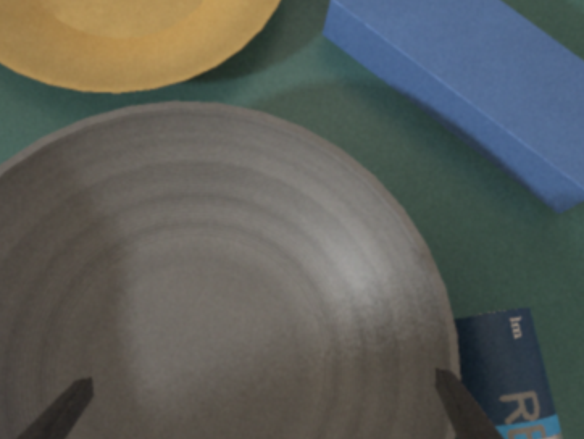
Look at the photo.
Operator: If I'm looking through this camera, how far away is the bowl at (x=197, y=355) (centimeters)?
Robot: 22.1 cm
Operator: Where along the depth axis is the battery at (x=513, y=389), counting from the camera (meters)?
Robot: 0.200 m
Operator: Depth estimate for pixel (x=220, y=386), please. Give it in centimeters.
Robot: 21.9 cm
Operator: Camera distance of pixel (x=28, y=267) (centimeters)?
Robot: 21.3 cm
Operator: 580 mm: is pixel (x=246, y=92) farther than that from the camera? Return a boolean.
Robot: false
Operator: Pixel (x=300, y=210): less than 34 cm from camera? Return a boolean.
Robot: true
